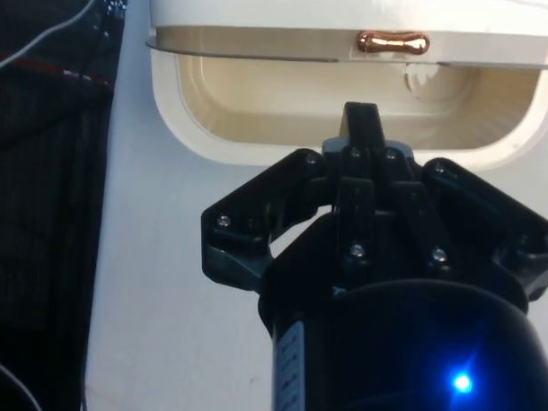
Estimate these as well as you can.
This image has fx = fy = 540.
What's the camera depth reading for the box at [349, 93]? Not visible? Then just say none.
24.0 in
